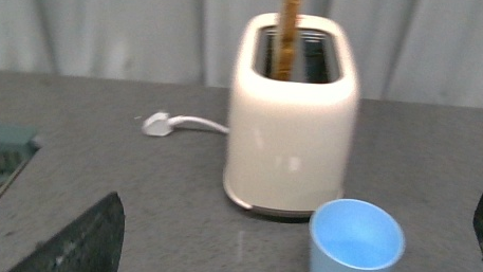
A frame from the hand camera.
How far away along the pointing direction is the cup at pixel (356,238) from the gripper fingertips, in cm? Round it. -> 23 cm
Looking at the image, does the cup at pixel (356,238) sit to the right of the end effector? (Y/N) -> Y
